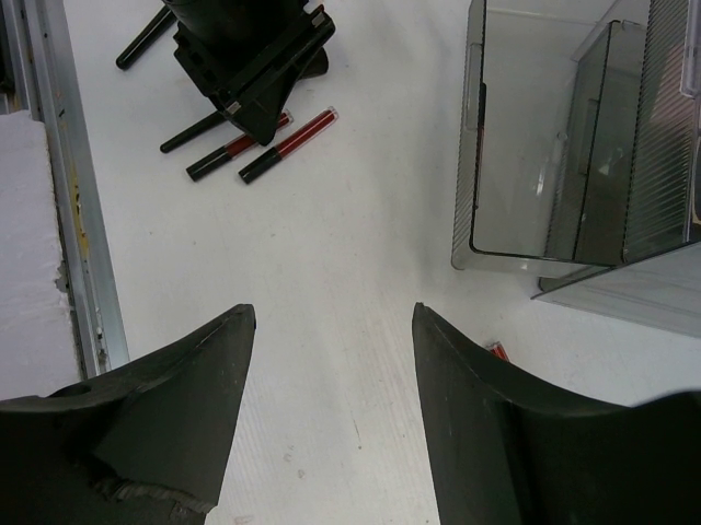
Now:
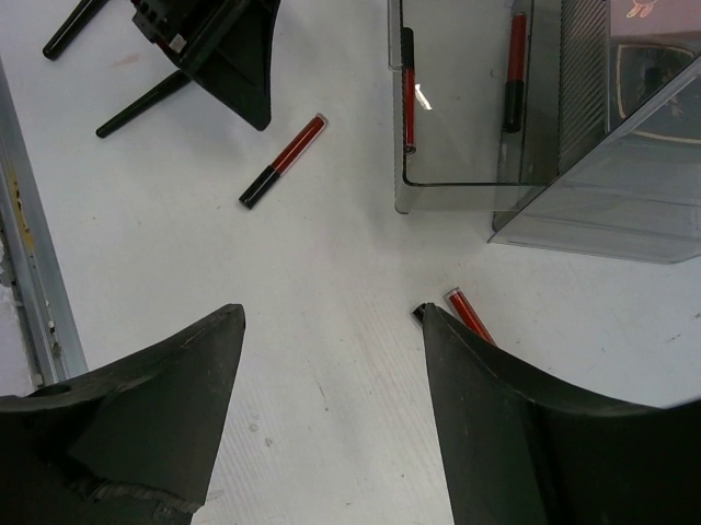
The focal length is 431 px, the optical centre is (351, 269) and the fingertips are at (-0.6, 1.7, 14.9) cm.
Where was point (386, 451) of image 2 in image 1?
[413, 495]
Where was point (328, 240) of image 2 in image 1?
[376, 279]
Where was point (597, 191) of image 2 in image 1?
[658, 279]
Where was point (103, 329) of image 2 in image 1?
[151, 342]
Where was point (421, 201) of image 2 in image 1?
[480, 264]
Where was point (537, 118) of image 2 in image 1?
[600, 188]
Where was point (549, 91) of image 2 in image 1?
[618, 161]
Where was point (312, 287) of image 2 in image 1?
[357, 324]
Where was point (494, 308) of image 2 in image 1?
[532, 365]
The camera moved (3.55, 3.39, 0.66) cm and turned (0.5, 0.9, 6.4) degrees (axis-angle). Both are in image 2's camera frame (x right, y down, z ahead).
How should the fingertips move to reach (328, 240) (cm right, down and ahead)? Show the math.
Match in image 1: (376, 279)
Lens distortion: small
Corrected for the turn = (376, 279) rotated by (-0.5, -0.9, -6.4) degrees = (370, 280)
Shift in x = 370 - 328 = 42 px
Pixels from centre = 370 - 351 = 19 px
Depth = (focal length · move right - pixels from centre · move ahead) / shift = (431 · 3.55 - 19 · 0.66) / 42 = (1530.05 - 12.54) / 42 = 1517.51 / 42 = 36.1 cm
Right of the camera = (x - centre x) · depth / focal length = (328 - 351) · 36.1 / 431 = -1.9 cm
Down from the camera = (y - centre y) · depth / focal length = (240 - 269) · 36.1 / 431 = -2.4 cm
From the fingertips = (right, down, depth) - fingertips = (-1.9, -2.4, 36.1) - (-0.6, 1.7, 14.9) = (-1.3, -4.1, 21.2) cm
Between the fingers? no
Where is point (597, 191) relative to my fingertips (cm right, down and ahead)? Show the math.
Match in image 1: (658, 279)
Lens distortion: small
Corrected for the turn = (658, 279) rotated by (-0.5, -0.9, -6.4) degrees = (647, 249)
Shift in y = 249 - 191 = 58 px
Pixels from centre = 249 - 269 = -20 px
Depth = (focal length · move down - pixels from centre · move ahead) / shift = (431 · 3.39 - (-20) · 0.66) / 58 = (1461.09 - (-13.2)) / 58 = 1474.29 / 58 = 25.4 cm
Right of the camera ≈ 14.8 cm
Down from the camera ≈ -4.6 cm
From the fingertips = (right, down, depth) - fingertips = (14.8, -4.6, 25.4) - (-0.6, 1.7, 14.9) = (15.4, -6.3, 10.5) cm
Between the fingers? no
